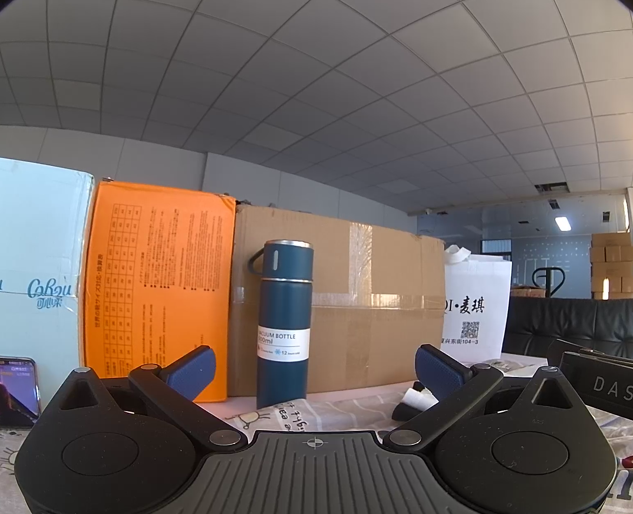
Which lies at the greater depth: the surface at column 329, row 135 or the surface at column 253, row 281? the surface at column 329, row 135
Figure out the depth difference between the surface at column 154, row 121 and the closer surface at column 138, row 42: about 125 cm
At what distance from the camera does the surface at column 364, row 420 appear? about 31 cm
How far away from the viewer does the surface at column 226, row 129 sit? about 320 cm
